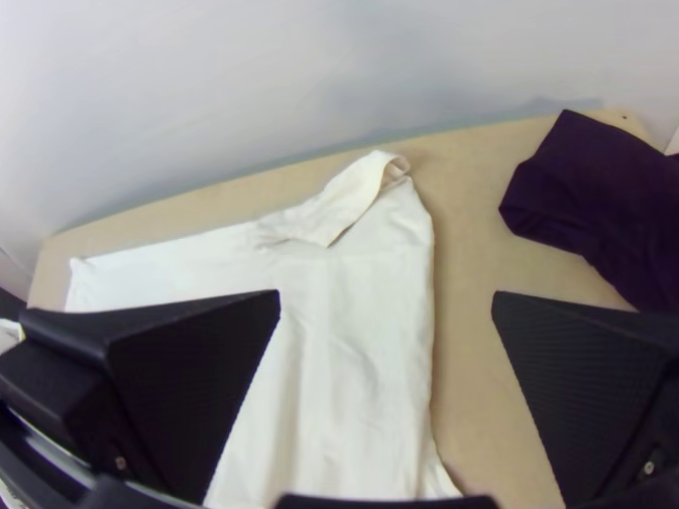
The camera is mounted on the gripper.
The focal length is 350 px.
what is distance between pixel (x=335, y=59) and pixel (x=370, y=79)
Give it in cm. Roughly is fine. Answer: 5cm
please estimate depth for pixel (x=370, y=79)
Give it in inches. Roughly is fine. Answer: 15in
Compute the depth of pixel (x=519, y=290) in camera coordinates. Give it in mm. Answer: 290mm
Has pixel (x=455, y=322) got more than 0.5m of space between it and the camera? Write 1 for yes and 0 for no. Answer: 0
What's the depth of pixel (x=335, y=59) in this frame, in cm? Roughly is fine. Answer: 36cm
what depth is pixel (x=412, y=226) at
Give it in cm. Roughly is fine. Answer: 34cm
